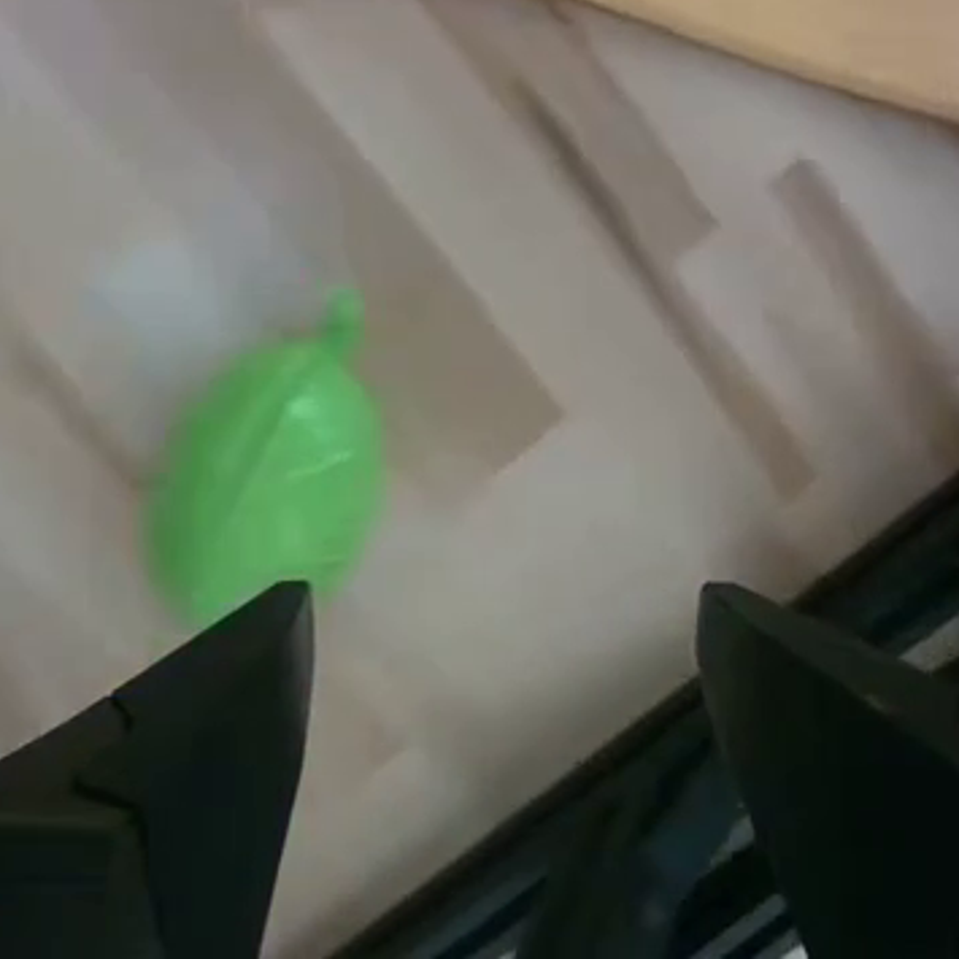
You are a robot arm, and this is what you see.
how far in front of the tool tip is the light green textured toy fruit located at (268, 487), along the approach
roughly 7.9 cm
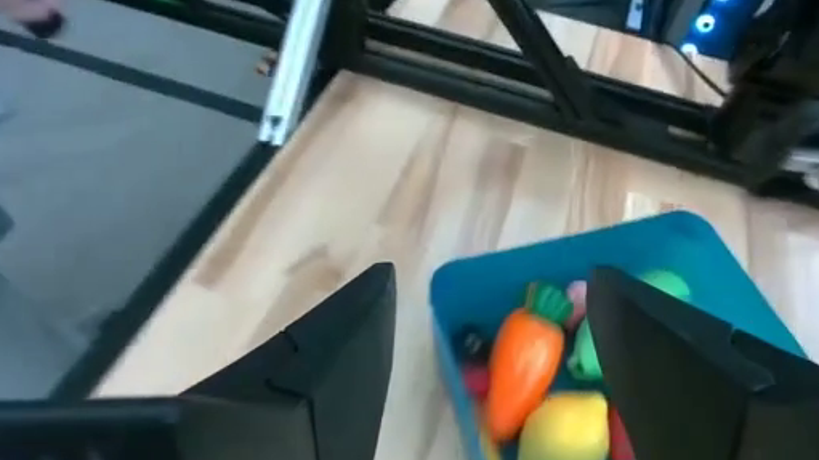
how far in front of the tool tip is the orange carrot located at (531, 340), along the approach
roughly 14.4 cm
